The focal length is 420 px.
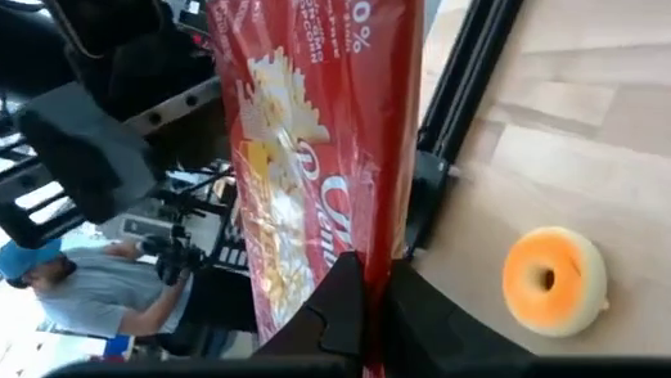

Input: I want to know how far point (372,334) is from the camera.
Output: 0.089 metres
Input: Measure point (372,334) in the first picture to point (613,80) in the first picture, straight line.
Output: 0.360 metres
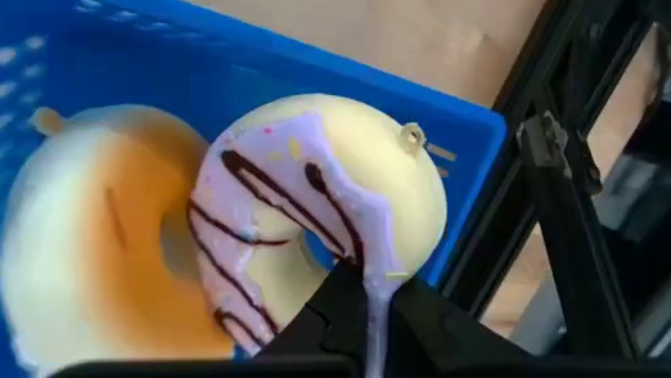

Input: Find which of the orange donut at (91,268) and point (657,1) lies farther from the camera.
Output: point (657,1)
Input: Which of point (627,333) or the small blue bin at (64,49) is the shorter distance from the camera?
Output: the small blue bin at (64,49)
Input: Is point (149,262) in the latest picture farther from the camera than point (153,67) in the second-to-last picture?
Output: no
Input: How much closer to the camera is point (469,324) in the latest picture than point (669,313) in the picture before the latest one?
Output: 0.195 metres
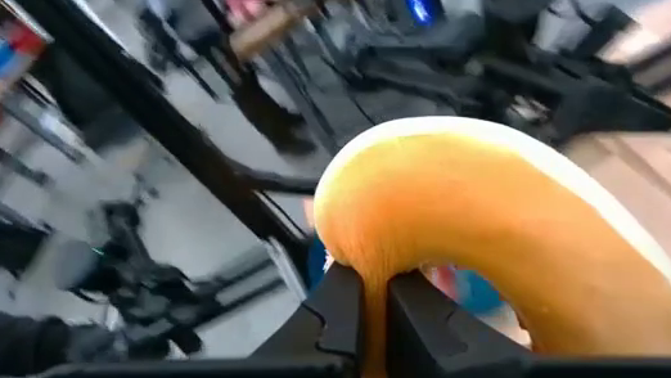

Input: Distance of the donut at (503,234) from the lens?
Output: 0.087 metres
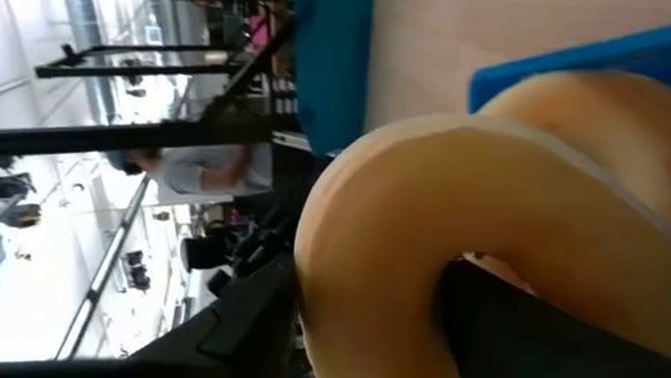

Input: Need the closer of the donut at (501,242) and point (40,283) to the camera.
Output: the donut at (501,242)
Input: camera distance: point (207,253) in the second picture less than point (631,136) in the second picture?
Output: yes
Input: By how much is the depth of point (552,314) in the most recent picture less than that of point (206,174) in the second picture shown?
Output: 0.038 metres
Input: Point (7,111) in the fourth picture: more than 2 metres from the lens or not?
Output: yes
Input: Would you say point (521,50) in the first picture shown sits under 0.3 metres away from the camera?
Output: no
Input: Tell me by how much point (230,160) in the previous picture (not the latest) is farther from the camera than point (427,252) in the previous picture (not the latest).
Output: 0.472 metres
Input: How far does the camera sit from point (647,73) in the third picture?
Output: 0.622 metres
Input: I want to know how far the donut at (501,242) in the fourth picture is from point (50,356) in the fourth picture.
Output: 3.938 metres
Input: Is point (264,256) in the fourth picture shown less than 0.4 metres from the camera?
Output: no
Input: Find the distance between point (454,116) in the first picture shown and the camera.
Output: 0.507 metres
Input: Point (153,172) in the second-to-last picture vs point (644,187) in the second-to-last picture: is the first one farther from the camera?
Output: yes
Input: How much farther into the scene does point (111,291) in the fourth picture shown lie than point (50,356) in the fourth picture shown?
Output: 0.940 metres
